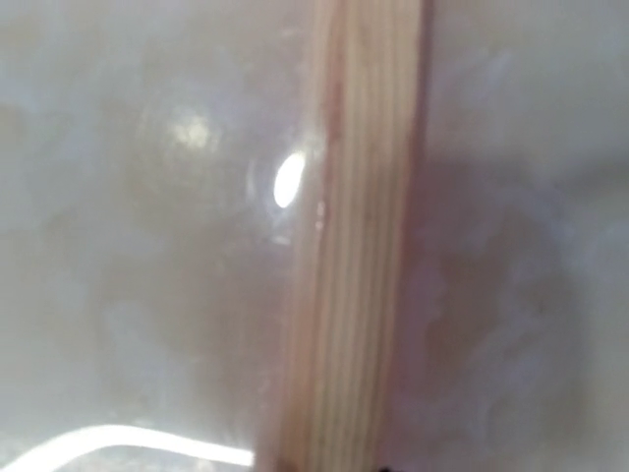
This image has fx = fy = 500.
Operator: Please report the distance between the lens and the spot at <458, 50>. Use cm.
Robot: 10.1 centimeters
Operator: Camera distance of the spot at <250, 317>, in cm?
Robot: 10.8 centimeters
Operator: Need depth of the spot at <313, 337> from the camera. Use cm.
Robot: 9.9 centimeters
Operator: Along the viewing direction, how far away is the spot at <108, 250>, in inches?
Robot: 4.2 inches
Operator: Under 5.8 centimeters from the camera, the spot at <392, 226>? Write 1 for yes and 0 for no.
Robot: 0
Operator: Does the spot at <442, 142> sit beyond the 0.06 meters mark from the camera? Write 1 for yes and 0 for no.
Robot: 1
